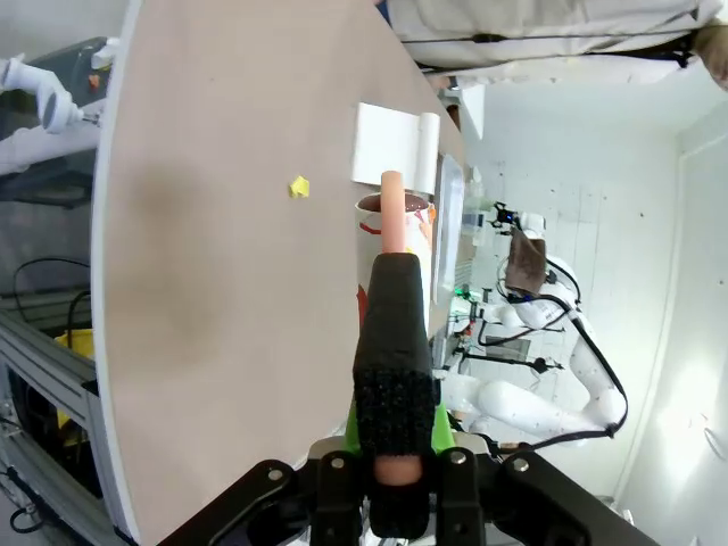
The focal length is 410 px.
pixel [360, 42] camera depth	47.7 cm
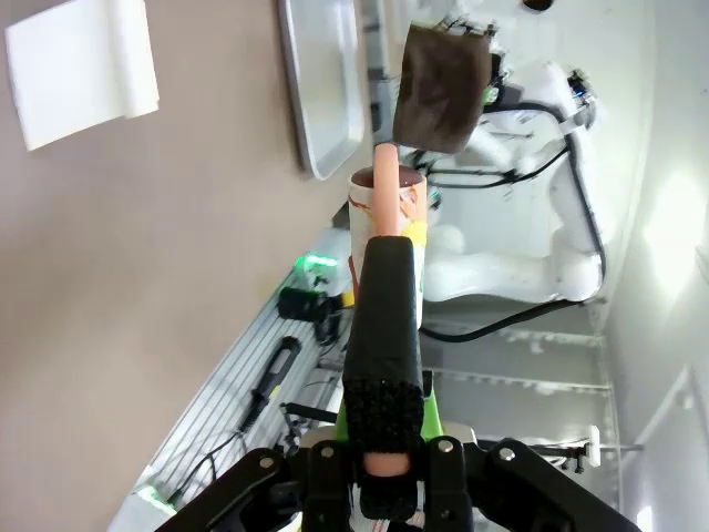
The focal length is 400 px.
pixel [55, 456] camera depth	25.9 cm
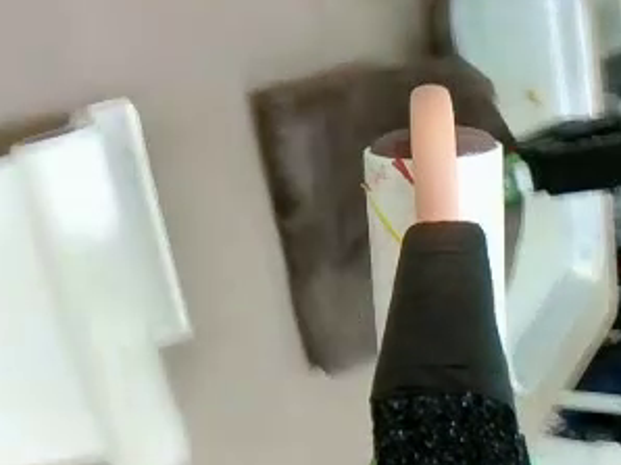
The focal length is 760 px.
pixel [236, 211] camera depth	38.1 cm
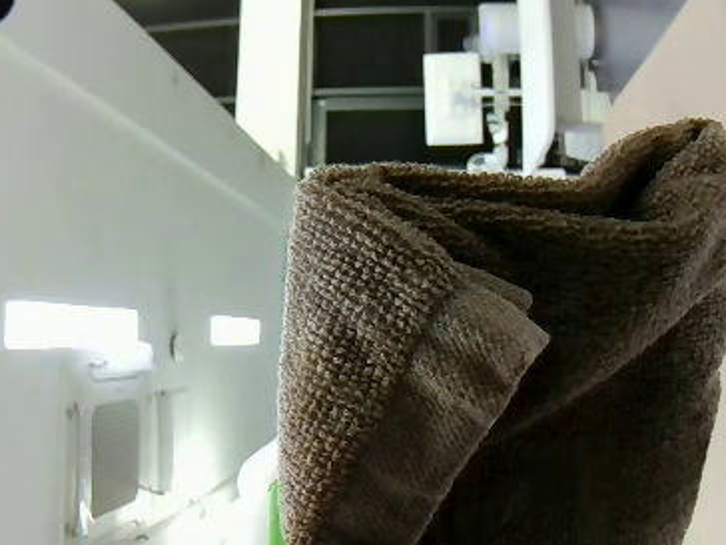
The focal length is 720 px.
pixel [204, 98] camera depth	419.3 cm
